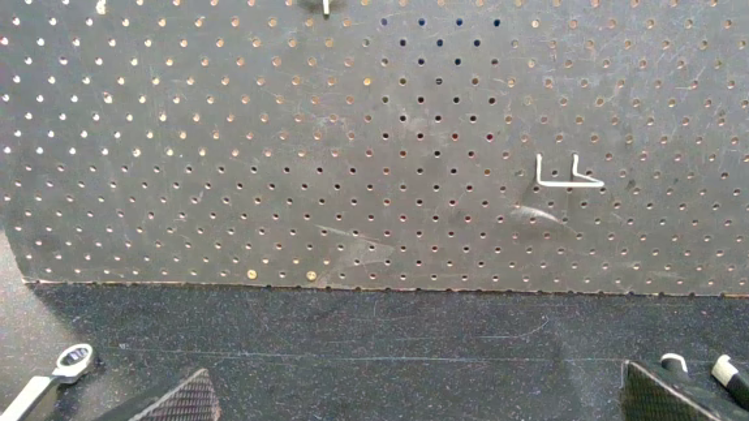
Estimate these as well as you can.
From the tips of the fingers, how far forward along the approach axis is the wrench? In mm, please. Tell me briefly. Roughly 136 millimeters.
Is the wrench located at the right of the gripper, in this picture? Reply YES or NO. NO
